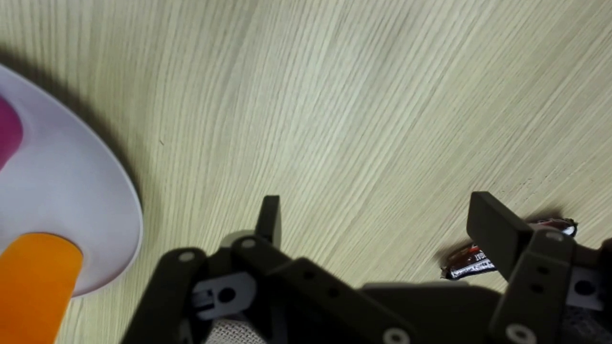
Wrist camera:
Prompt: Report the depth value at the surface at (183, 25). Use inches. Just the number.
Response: 8.4

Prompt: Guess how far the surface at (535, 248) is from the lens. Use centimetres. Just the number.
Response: 11.2

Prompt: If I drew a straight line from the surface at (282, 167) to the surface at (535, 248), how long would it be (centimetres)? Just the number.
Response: 19.5

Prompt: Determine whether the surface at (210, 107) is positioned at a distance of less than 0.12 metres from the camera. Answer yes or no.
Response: no

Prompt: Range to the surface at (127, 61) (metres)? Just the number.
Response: 0.225

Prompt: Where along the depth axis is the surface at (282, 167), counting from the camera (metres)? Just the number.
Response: 0.281

